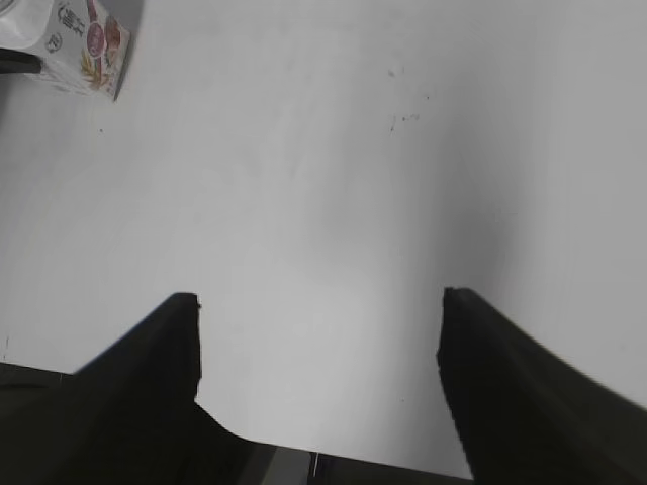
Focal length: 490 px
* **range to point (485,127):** 0.324 metres
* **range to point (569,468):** 0.064 metres
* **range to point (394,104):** 0.330 metres
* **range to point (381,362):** 0.329 metres
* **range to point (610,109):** 0.317 metres
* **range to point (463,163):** 0.325 metres
